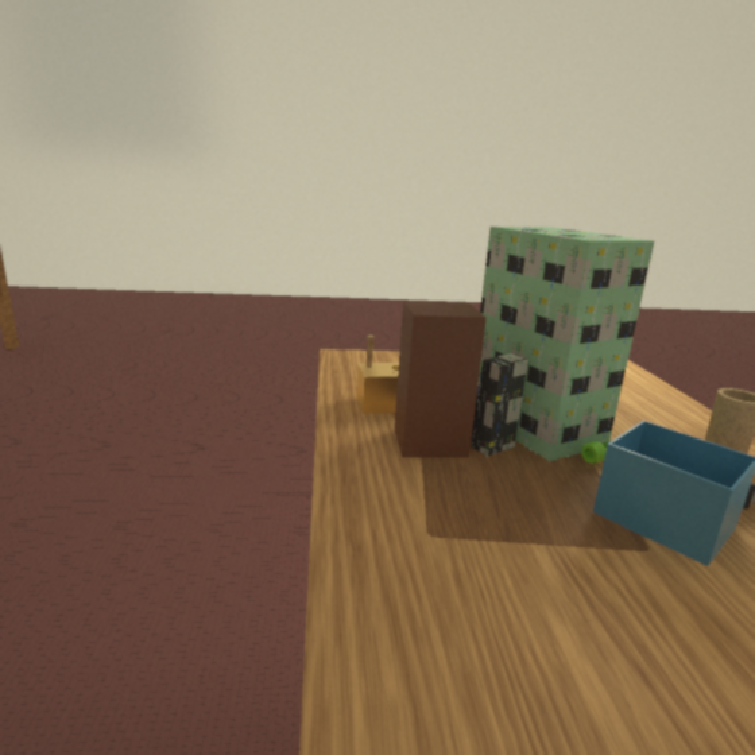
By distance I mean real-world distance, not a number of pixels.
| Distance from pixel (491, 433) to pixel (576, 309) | 17 centimetres |
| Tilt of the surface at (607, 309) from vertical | 0 deg |
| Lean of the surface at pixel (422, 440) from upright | 0 deg |
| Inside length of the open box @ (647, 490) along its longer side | 10 centimetres |
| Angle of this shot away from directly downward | 70 deg |
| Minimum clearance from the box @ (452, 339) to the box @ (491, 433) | 1 centimetre |
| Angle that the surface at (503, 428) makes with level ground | 90 deg |
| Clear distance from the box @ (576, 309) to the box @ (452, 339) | 6 centimetres |
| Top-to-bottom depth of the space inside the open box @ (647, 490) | 8 centimetres |
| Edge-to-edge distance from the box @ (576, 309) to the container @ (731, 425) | 12 centimetres |
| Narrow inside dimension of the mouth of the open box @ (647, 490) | 8 centimetres |
